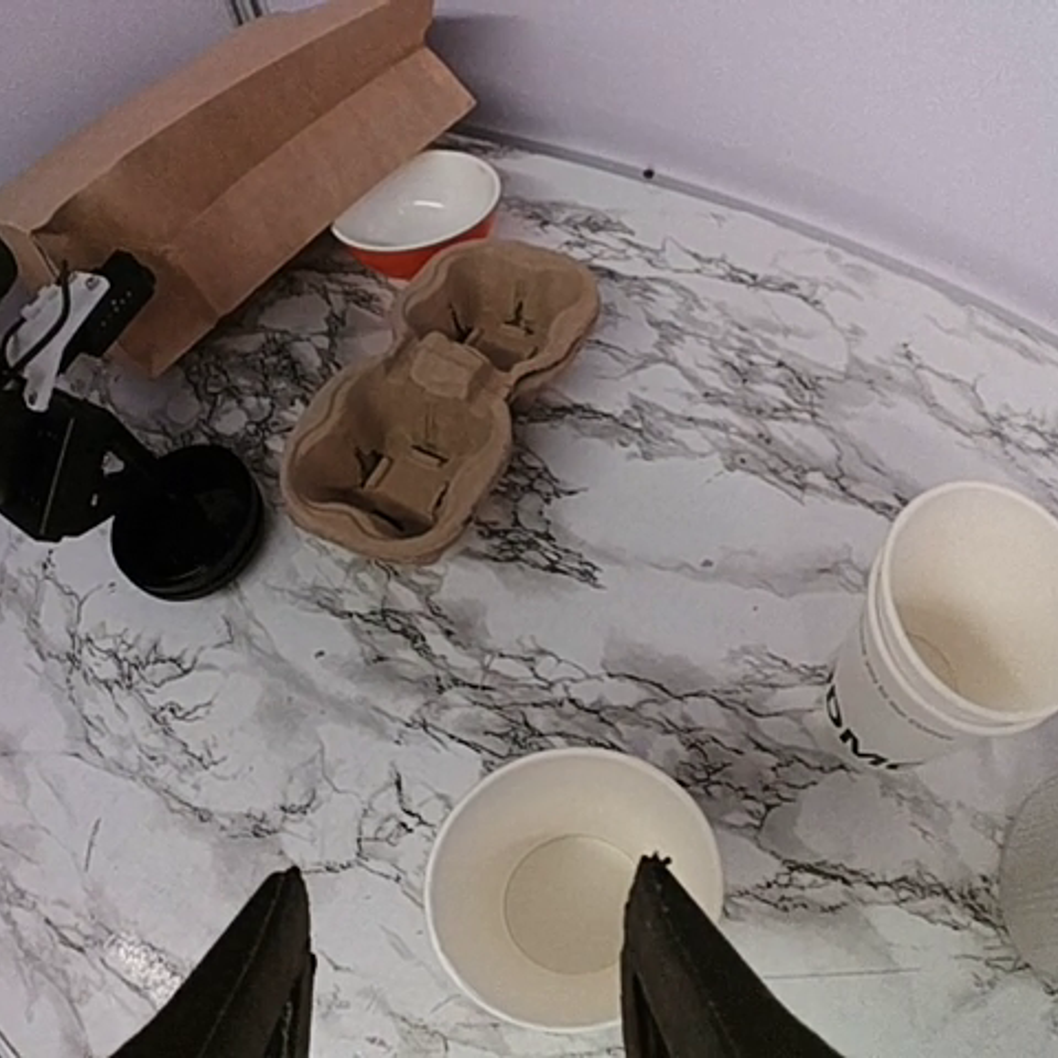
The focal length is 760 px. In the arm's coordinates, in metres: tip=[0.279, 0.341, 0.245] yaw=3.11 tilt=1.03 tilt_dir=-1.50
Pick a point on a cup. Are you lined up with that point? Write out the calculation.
Cup: at (574, 913)
Spot straight below the gripper: (549, 940)
Error right in the picture ~ 0.011 m
Error up in the picture ~ 0.010 m
Picture right, in the arm's axes = (cos(yaw), sin(yaw)) = (cos(3.11), sin(3.11)) = (-1.000, 0.032)
Picture up, in the arm's axes = (-sin(yaw), cos(yaw)) = (-0.032, -1.000)
Move = error right * picture right + error up * picture up = 0.011 * (-1.000, 0.032) + 0.010 * (-0.032, -1.000) = (-0.011, -0.010) m
Target = tip + move = (0.279, 0.341) + (-0.011, -0.010) = (0.268, 0.331) m
Length of the move = sqrt((-0.011)**2 + (-0.010)**2) = 0.015 m
Lined up (within 0.02 m)? 0.015 < 0.02, so yes
